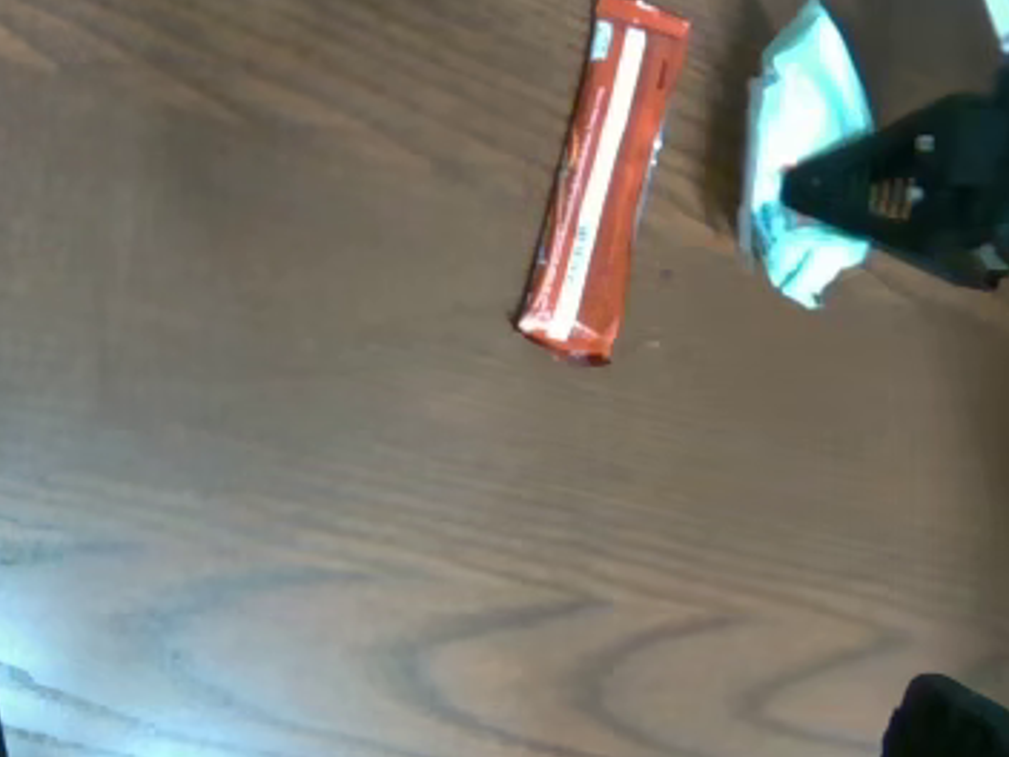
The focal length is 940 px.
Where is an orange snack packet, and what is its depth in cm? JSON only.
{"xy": [574, 308], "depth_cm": 44.2}
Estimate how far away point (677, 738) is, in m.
0.470
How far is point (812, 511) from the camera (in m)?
0.494
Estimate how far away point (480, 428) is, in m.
0.433
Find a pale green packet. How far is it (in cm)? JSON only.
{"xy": [809, 104], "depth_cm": 42.4}
